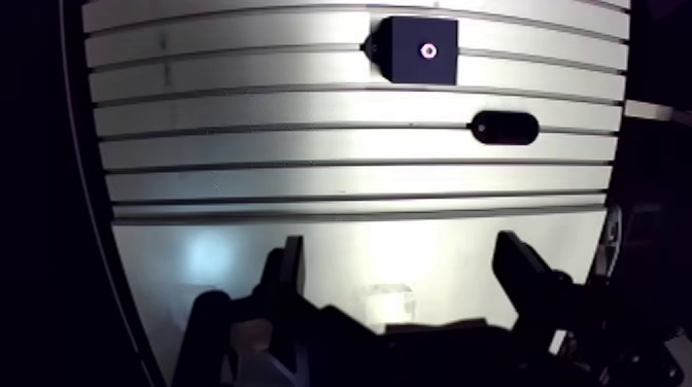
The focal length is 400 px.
**Question:** If I'm looking through this camera, how far away is the table located at (308, 107)?
(1) 0.487 m
(2) 0.278 m
**Answer:** (1) 0.487 m

**Question:** Would you say the spot at pixel (97, 103) is behind the spot at pixel (562, 203), depth-wise, from the camera's view?
(1) No
(2) Yes
**Answer:** (1) No

**Question:** checking depth order, the spot at pixel (334, 233) or the spot at pixel (383, 22) nearer the camera?
(1) the spot at pixel (383, 22)
(2) the spot at pixel (334, 233)
**Answer:** (1) the spot at pixel (383, 22)

